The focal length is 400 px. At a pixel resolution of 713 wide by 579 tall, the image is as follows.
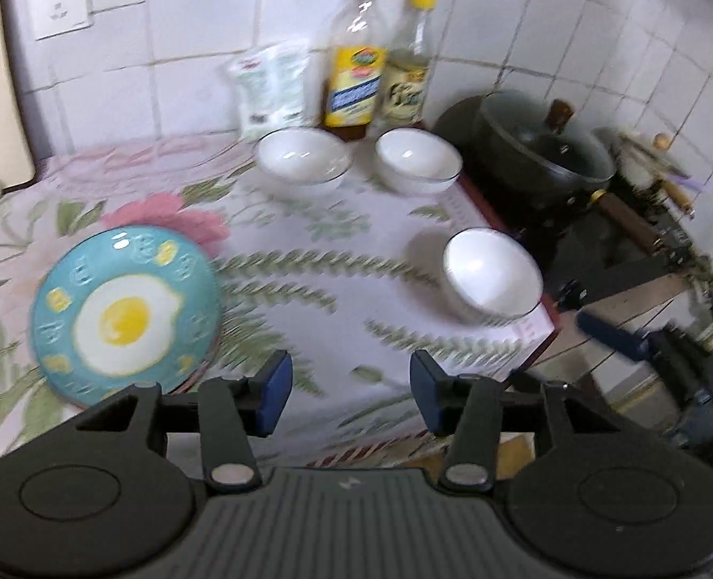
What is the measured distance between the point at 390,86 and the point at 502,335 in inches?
15.65

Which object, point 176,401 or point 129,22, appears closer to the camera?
point 176,401

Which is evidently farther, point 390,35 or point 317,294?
point 390,35

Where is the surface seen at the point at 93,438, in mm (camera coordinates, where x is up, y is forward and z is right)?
(-30, 62, -51)

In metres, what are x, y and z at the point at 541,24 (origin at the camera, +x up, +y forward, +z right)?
(0.486, 0.561, 0.351)

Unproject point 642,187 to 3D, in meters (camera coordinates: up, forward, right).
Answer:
(0.218, 0.705, 0.646)

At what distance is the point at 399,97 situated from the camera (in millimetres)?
562

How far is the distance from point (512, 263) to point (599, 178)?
0.239 metres

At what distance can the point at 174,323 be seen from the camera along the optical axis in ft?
1.127

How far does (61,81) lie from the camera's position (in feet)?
1.260

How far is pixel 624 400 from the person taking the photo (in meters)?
1.072

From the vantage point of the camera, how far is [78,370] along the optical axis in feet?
0.955

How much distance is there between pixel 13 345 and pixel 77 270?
11.9 centimetres

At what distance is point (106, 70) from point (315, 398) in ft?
1.656

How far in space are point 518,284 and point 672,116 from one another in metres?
0.908

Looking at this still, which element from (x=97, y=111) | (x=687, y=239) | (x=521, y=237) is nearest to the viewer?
(x=97, y=111)

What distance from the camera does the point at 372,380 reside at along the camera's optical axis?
0.375 meters

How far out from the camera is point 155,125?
1.688 feet

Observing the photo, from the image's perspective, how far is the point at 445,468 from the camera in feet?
0.210

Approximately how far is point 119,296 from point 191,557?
1.219ft

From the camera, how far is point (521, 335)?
17.27 inches

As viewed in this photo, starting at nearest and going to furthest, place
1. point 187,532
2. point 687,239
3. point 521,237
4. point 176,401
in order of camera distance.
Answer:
point 187,532
point 176,401
point 521,237
point 687,239

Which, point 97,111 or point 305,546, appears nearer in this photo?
point 305,546
